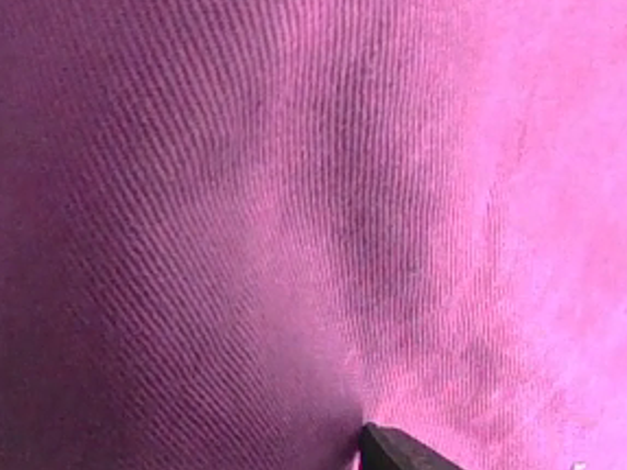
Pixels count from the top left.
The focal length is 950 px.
Where along the depth axis is the surface at <558, 149>, counting from the camera?
[A] 10.4 centimetres [B] 72.5 centimetres [C] 37.9 centimetres [D] 19.9 centimetres
D
hey which is further back, the surface at <344, 390> or the surface at <3, 165>
[A] the surface at <344, 390> [B] the surface at <3, 165>
A
So how far away from us is the surface at <392, 412> in this picture?
[A] 11.6 centimetres [B] 32.3 centimetres [C] 23.0 centimetres [D] 16.3 centimetres
D
what depth is the surface at <479, 66> at
[A] 14.9 centimetres [B] 3.5 centimetres [C] 9.2 centimetres [D] 5.7 centimetres
A
